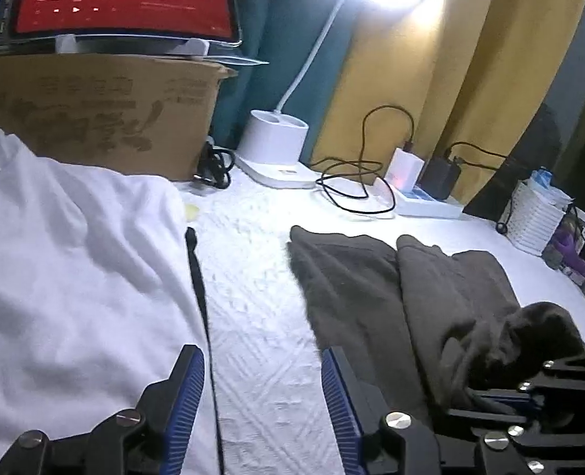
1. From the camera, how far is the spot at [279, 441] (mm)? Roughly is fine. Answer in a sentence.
I'd estimate 154mm.
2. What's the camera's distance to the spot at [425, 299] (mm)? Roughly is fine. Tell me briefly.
255mm, roughly.
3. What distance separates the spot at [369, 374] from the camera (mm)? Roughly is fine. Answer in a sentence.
I'd say 207mm.
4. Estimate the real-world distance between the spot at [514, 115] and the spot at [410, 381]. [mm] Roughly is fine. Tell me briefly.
Roughly 514mm in a straight line.
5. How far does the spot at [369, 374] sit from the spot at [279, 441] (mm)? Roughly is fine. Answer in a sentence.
My estimate is 81mm.
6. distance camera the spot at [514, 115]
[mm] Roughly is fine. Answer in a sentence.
The spot at [514, 115] sits about 470mm away.
